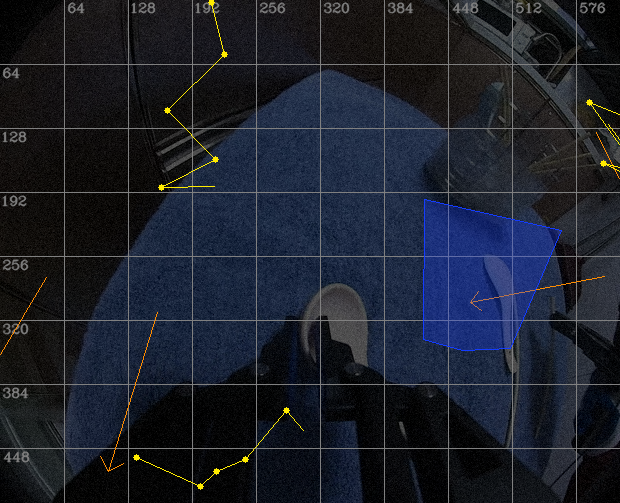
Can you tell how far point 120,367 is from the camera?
9.2 cm
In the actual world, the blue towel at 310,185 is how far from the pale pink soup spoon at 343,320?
10.5 cm
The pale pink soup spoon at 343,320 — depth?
13.0 cm
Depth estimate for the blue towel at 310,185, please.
18.1 cm
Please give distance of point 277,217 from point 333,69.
35.6 cm
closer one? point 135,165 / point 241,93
point 135,165
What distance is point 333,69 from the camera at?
33.5 cm
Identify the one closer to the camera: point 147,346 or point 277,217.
point 147,346
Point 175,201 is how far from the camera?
14.3 cm
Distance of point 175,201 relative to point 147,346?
9.6 cm
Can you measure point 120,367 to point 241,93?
31.5 cm
